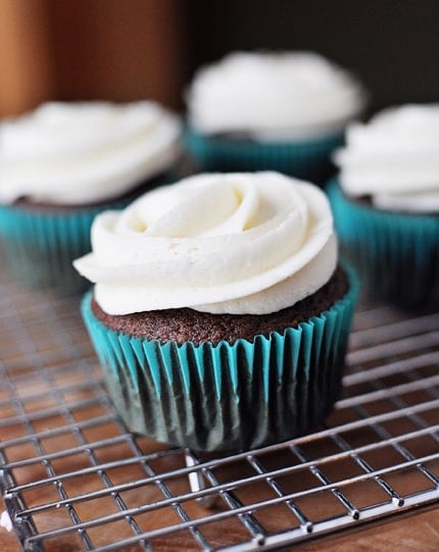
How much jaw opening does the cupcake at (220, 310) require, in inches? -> Best guess: 2.7 in.
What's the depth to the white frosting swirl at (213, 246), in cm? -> Close to 30.4 cm.
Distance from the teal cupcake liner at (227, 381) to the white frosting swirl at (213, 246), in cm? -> Estimated: 3.4 cm.
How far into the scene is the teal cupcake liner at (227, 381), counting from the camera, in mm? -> It's roughly 307 mm from the lens.
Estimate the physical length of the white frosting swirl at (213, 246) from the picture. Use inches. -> Maybe 2.6 in.
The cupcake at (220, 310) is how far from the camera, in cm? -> 30.3 cm, roughly.
